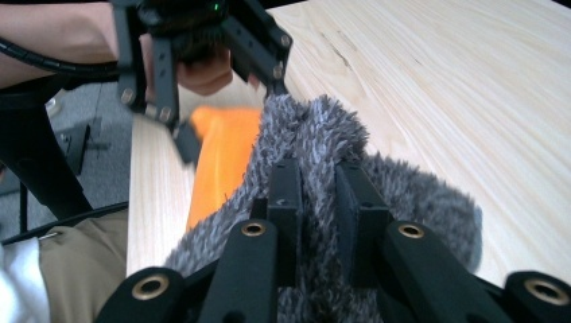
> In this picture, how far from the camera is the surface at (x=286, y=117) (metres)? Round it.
0.10 metres.
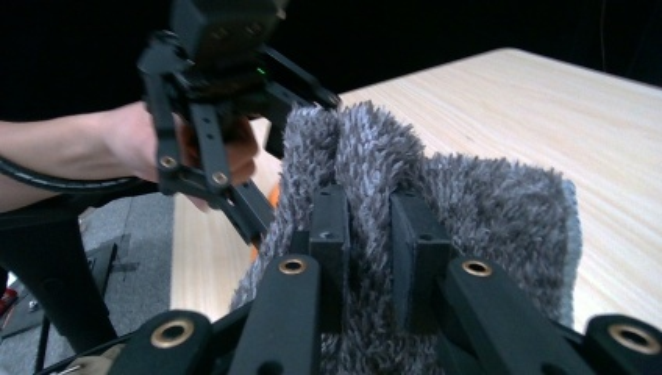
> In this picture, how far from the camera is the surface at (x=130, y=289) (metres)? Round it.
1.18 metres.
